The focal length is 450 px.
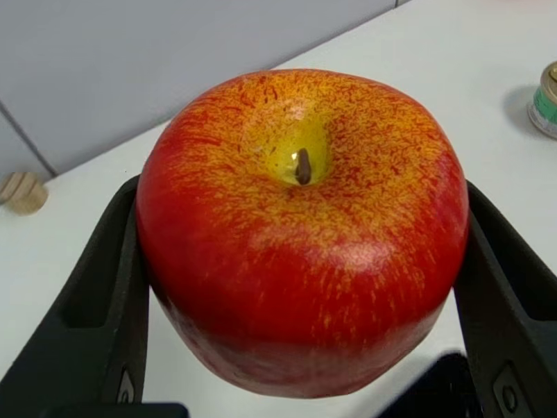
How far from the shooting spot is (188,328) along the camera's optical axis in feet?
0.288

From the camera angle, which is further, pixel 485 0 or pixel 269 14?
pixel 485 0

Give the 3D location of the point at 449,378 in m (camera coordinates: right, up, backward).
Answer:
(0.097, -0.097, -0.258)

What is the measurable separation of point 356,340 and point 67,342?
0.156ft

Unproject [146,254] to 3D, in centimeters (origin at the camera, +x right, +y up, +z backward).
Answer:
(-2.7, -0.9, -9.1)

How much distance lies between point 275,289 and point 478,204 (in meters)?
0.058

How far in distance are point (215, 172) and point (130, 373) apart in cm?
4.1

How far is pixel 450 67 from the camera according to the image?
0.446 meters

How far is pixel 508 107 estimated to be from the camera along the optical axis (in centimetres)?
41.2

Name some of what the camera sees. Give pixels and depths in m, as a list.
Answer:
- apple (301,228): 0.077 m

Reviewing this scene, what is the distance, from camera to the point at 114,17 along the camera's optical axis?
336 mm

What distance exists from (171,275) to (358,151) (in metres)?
0.044

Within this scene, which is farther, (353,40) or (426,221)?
(353,40)

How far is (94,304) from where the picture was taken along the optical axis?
0.282 feet

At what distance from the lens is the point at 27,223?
380mm

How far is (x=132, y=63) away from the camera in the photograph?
0.374 m

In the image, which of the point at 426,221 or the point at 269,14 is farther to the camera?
the point at 269,14

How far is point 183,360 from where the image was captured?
1.004 feet
